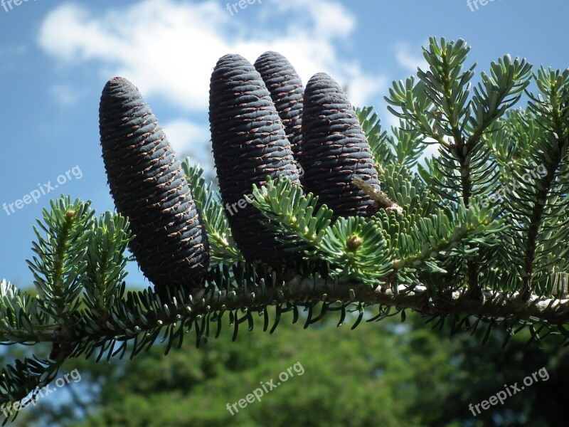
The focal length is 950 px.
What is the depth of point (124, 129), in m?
0.415
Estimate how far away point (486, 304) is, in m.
0.417
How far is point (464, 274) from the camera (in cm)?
41.5
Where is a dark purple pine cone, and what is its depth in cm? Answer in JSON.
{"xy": [150, 190], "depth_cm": 41.3}
